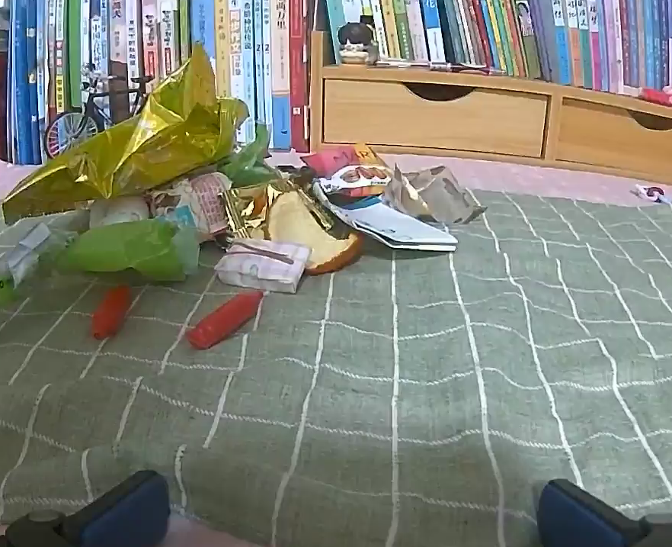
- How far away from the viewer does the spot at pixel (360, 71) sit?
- 55.0 cm
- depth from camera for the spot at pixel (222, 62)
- 59.3 cm
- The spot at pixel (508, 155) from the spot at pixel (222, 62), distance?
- 32.4 cm
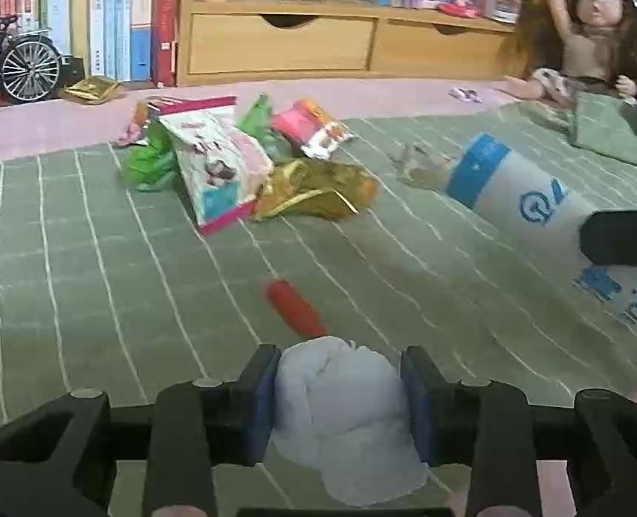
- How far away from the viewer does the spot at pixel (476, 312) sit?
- 29.7 cm
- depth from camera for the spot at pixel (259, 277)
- 29.9 cm
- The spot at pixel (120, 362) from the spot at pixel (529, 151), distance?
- 43.5 cm
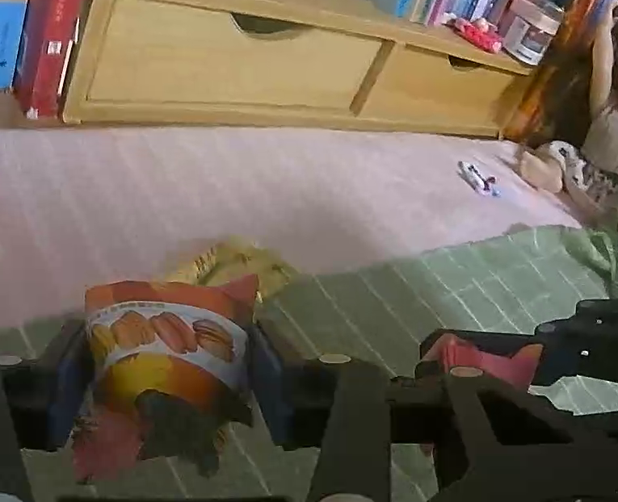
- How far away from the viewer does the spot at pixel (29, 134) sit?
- 29.4 cm
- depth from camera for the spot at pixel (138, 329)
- 13.4 cm
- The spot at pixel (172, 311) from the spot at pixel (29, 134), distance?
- 20.6 cm
